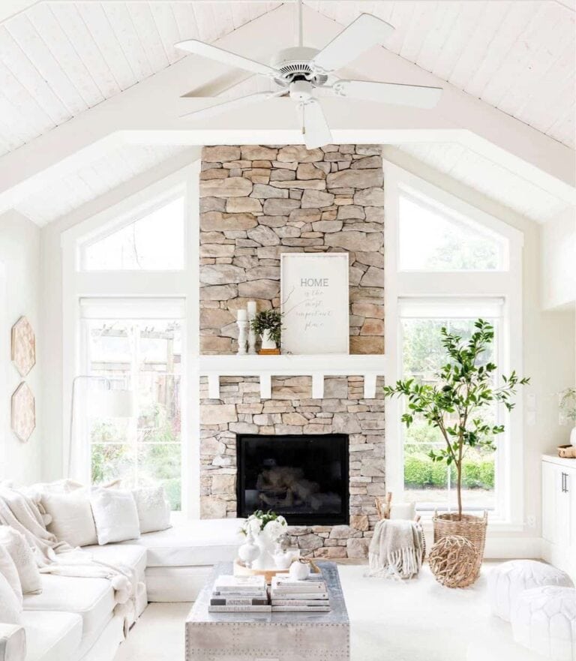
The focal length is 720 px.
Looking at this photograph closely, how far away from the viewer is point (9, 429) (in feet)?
17.7

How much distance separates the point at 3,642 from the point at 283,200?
14.1 feet

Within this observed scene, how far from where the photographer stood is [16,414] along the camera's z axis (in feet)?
17.9

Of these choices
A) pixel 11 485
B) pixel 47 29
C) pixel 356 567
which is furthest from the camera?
pixel 356 567

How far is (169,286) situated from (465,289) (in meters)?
2.54

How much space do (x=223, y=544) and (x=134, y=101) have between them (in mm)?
2966

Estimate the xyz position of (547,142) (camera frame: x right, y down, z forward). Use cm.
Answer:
(159, -115, 443)

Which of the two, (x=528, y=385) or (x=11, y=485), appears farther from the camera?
(x=528, y=385)

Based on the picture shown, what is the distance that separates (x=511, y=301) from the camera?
6.21 m

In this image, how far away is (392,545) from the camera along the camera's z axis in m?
5.49

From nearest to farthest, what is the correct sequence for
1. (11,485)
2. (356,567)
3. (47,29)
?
(47,29), (11,485), (356,567)

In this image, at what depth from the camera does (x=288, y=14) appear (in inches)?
174

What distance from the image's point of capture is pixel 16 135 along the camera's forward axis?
4336 millimetres

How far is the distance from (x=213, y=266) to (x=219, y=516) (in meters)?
2.10

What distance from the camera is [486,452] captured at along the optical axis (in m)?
6.32

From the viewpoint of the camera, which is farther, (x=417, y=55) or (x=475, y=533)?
(x=475, y=533)

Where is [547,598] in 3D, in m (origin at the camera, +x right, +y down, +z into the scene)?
(1.24, 1.27, 3.44)

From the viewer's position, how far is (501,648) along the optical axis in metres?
3.58

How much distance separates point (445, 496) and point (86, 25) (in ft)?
15.2

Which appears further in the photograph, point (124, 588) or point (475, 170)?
point (475, 170)

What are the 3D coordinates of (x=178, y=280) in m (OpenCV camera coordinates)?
(-0.94, -0.43, 6.21)

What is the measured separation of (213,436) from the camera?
6094mm

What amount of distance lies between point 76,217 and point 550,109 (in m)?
3.91
